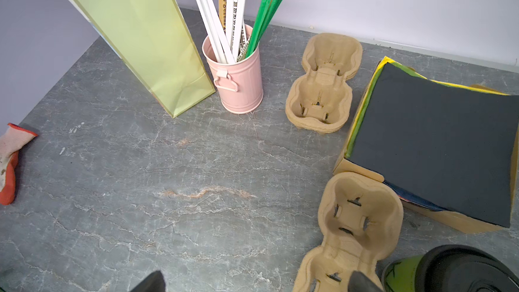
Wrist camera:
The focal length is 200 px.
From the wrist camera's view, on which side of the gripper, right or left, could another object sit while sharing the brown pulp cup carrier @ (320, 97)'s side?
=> right
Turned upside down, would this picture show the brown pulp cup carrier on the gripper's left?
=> yes
